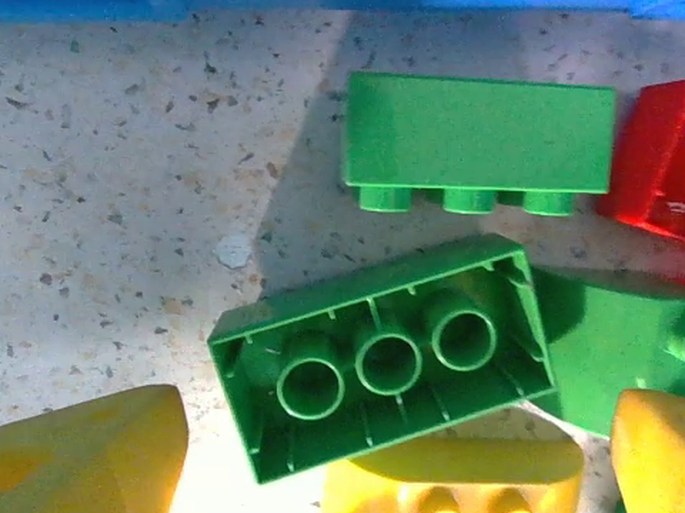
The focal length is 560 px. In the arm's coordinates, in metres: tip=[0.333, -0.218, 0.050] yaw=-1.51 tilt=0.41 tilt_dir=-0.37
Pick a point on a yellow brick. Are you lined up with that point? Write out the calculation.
Yellow brick: pixel (455, 500)
Where the gripper would land: (382, 378)
Error right in the picture ≈ 0.015 m
Error up in the picture ≈ -0.029 m
Picture right, in the arm's axes = (cos(yaw), sin(yaw)) = (cos(-1.51), sin(-1.51)) = (0.061, -0.998)
Picture up, in the arm's axes = (-sin(yaw), cos(yaw)) = (0.998, 0.061)
Move = error right × picture right + error up × picture up = 0.015 × (0.061, -0.998) + (-0.029) × (0.998, 0.061) = (-0.028, -0.017) m
Goal = tip + move = (0.333, -0.218) + (-0.028, -0.017) = (0.305, -0.235) m
Distance to move = √((-0.028)² + (-0.017)²) = 0.033 m
Lined up (within 0.02 m)? 0.033 ≥ 0.02, so no
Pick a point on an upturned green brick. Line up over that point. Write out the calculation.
Upturned green brick: pixel (383, 358)
Where the gripper would land: (382, 378)
Error right in the picture ≈ 0.000 m
Error up in the picture ≈ 0.002 m
Picture right, in the arm's axes = (cos(yaw), sin(yaw)) = (cos(-1.51), sin(-1.51)) = (0.061, -0.998)
Picture up, in the arm's axes = (-sin(yaw), cos(yaw)) = (0.998, 0.061)
Move = error right × picture right + error up × picture up = 0.000 × (0.061, -0.998) + 0.002 × (0.998, 0.061) = (0.002, 0.000) m
Goal = tip + move = (0.333, -0.218) + (0.002, 0.000) = (0.335, -0.218) m
Distance to move = √(0.002² + 0.000²) = 0.002 m
Lined up before the move (within 0.02 m)? 0.002 < 0.02, so yes
